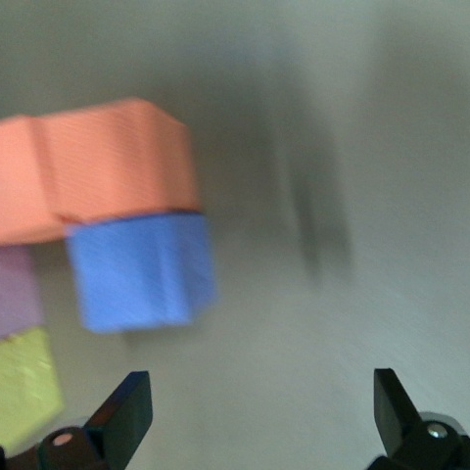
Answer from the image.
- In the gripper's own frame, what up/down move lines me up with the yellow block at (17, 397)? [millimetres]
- You'd move 54 mm down.
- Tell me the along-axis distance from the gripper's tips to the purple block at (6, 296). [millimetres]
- It's 90 mm.
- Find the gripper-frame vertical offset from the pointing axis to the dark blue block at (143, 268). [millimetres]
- Shift 38 mm up.
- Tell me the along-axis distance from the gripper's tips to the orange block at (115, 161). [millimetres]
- It's 48 mm.
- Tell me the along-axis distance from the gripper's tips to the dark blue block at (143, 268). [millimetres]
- It's 44 mm.
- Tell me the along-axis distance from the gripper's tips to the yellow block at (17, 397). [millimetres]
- It's 77 mm.
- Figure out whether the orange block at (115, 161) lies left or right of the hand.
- I'd say left.
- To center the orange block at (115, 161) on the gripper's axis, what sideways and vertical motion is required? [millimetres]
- It's 80 mm left and 95 mm up.
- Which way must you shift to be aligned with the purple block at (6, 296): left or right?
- Left, judging by the image.
